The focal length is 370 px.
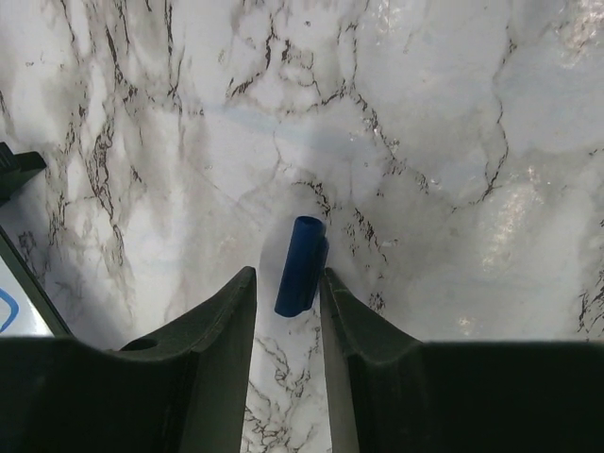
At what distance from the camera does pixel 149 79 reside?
0.148 m

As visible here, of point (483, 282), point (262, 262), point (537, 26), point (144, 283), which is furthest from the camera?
point (144, 283)

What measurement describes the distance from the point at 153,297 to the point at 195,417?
12.9 cm

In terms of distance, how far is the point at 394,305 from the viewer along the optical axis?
14.9cm

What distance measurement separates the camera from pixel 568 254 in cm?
12.6

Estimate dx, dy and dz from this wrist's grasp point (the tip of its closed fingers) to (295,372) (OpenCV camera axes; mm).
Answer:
(2, 47, 23)

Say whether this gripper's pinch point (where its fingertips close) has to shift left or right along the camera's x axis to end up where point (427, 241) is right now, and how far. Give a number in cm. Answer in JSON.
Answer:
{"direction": "right", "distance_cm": 5.2}

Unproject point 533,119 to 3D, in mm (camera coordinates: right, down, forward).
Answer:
(73, -35, 116)

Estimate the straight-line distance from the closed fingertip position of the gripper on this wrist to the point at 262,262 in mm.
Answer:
16

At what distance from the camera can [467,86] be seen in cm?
11.9

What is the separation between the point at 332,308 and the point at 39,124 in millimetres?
164

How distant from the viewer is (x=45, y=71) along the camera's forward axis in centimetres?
16.0

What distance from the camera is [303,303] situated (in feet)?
0.508

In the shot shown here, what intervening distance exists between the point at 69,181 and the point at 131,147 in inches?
1.66

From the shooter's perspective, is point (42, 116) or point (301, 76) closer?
point (301, 76)

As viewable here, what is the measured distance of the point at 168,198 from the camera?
0.163 m

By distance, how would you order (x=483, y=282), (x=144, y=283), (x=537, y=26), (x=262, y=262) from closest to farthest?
(x=537, y=26)
(x=483, y=282)
(x=262, y=262)
(x=144, y=283)

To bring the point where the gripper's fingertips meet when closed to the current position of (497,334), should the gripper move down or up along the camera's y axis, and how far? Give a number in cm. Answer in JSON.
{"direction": "down", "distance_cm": 2.1}

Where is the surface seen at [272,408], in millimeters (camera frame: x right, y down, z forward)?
(-16, 89, 184)

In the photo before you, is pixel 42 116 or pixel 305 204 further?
pixel 42 116

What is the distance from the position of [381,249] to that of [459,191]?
3.5 centimetres

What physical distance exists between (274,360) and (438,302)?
0.081 m

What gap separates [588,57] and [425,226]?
69mm

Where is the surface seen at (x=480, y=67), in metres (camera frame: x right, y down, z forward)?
(0.056, -0.052, 0.116)

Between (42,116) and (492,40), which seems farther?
(42,116)

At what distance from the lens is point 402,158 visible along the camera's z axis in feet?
0.429

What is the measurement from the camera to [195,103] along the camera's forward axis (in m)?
0.146
